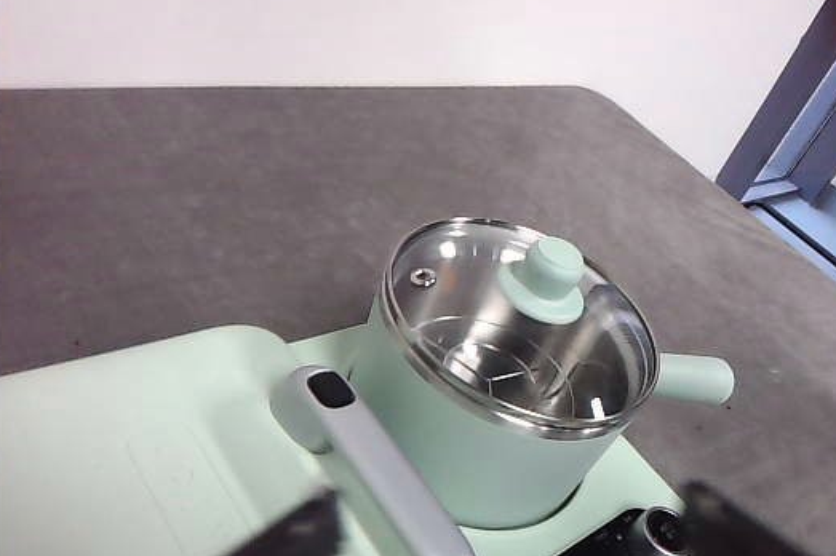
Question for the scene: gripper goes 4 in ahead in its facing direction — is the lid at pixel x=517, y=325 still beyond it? yes
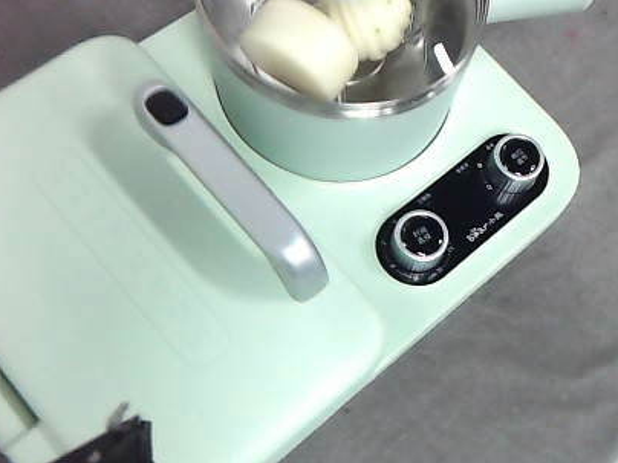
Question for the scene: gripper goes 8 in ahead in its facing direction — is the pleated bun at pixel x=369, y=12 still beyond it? yes
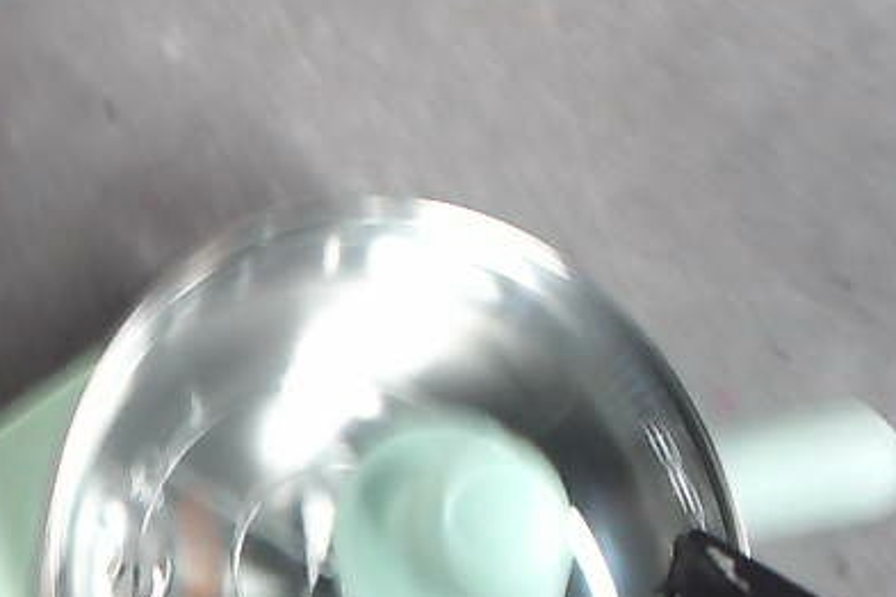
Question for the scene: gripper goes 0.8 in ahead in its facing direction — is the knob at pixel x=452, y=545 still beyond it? yes
